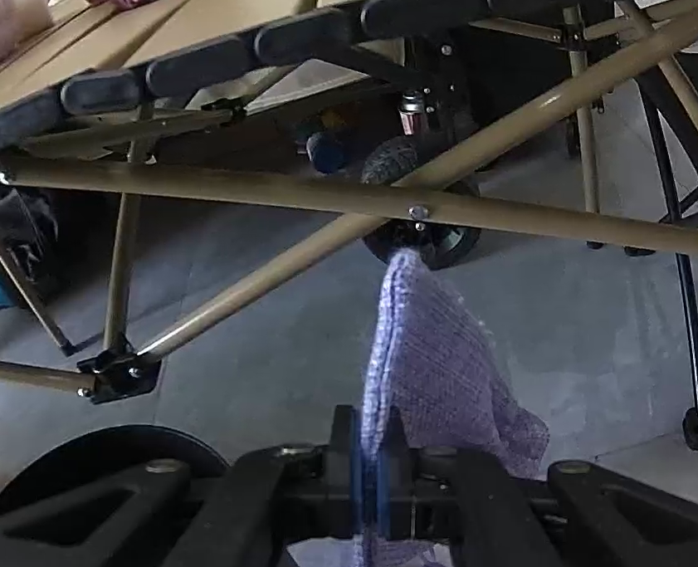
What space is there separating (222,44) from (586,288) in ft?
2.250

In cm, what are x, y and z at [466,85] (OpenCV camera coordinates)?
(14.6, -24.8, 73.9)

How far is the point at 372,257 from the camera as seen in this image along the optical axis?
3.011ft

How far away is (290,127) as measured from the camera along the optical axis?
1290mm

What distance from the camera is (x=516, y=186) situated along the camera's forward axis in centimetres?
96.2

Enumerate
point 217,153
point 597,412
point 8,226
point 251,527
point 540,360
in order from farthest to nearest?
1. point 217,153
2. point 8,226
3. point 540,360
4. point 597,412
5. point 251,527

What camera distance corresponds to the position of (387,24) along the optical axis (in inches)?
5.80

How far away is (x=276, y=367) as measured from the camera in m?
0.794

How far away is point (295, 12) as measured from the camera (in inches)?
6.08

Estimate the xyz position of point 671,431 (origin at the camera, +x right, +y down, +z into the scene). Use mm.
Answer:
(326, 152, 554)

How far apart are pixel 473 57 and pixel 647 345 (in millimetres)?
408

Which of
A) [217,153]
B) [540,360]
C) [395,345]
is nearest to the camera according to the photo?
[395,345]

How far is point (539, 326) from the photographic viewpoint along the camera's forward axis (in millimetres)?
720

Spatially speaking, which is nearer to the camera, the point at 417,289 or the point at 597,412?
the point at 417,289

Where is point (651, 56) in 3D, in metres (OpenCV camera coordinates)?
(0.134, -0.101, 0.236)

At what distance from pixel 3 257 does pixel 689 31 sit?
2.933 feet

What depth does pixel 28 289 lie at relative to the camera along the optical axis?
0.860 metres

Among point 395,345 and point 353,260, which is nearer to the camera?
point 395,345

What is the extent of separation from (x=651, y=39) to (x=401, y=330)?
0.209 m

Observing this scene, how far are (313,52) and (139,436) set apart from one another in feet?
0.973

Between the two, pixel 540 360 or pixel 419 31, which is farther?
pixel 540 360

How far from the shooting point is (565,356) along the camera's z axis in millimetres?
674

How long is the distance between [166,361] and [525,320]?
19.71 inches
